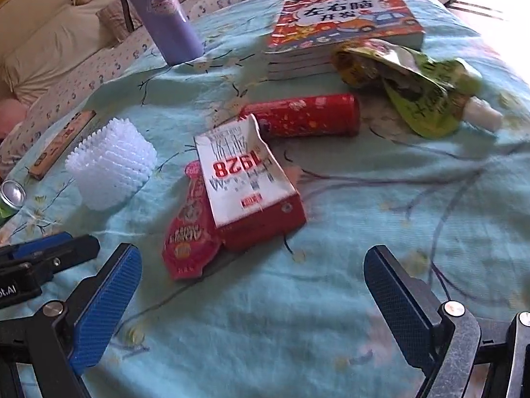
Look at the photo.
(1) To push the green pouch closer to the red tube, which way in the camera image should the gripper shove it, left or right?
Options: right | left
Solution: left
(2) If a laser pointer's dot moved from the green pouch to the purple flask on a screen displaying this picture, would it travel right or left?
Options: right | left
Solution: left
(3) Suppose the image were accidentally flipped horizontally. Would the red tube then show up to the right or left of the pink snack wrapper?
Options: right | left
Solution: left
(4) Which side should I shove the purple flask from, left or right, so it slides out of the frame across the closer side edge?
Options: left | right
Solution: right
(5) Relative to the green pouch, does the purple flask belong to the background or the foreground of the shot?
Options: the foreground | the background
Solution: the background
